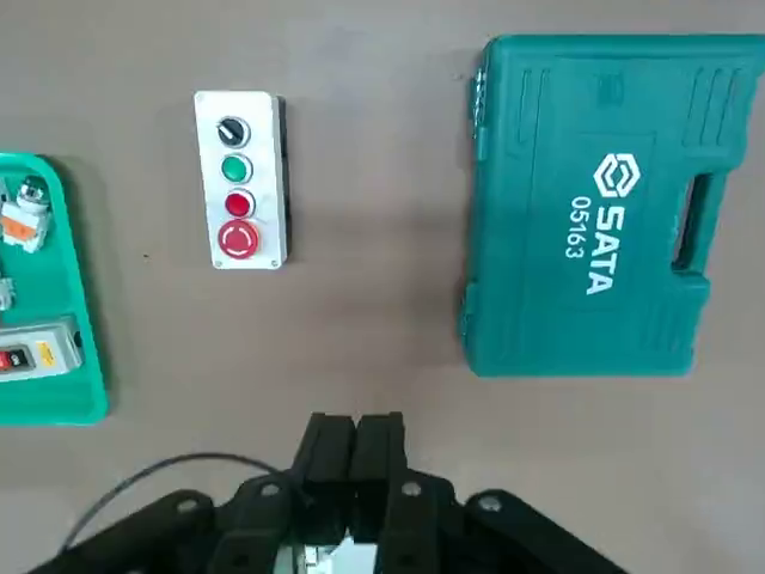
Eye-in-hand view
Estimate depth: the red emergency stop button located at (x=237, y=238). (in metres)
0.442

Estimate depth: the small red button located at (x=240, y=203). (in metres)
0.440

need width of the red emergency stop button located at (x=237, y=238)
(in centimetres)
3.9

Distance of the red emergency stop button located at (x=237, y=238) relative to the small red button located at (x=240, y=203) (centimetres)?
3.3

